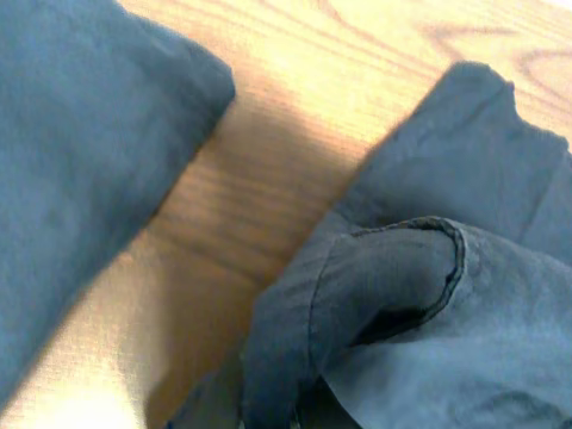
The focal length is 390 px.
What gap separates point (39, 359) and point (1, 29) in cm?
15.9

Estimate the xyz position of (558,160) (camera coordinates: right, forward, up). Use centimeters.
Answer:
(23.2, 33.9, 4.6)

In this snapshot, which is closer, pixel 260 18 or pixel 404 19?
pixel 260 18

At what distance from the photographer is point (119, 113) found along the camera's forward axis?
0.186 m

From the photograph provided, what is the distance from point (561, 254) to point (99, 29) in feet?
1.166

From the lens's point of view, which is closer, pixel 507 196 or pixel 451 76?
pixel 507 196

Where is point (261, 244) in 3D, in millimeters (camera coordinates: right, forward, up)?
(-16, 247, -19)

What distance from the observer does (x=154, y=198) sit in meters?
0.208

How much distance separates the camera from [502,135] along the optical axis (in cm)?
33.0

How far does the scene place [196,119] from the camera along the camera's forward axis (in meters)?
0.220

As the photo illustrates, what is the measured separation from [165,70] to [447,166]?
0.220m

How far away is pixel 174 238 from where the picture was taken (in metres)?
0.233

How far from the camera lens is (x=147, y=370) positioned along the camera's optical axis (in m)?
0.207

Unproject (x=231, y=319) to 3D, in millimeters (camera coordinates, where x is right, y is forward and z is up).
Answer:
(-32, 228, -63)

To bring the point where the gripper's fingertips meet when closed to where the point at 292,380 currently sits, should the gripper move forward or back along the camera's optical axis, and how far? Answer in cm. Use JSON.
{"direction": "back", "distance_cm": 2.7}

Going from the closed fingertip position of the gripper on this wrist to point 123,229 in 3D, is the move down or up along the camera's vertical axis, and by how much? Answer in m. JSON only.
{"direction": "up", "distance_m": 0.026}

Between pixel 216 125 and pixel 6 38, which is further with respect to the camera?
pixel 216 125

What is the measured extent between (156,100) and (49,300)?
0.110 metres

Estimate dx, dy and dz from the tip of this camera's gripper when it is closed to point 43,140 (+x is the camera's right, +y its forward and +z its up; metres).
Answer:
(-0.100, 0.068, 0.066)

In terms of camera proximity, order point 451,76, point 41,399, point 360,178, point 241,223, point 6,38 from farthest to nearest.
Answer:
point 451,76 → point 360,178 → point 241,223 → point 41,399 → point 6,38

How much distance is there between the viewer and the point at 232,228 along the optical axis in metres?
0.245

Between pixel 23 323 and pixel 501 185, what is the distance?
1.086 ft

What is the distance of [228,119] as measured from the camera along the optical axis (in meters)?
0.268

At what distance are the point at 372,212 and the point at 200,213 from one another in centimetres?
12.0

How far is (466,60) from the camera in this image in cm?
35.4

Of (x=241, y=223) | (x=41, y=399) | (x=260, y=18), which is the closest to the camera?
(x=41, y=399)

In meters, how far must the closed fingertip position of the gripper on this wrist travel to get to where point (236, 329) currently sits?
0.139
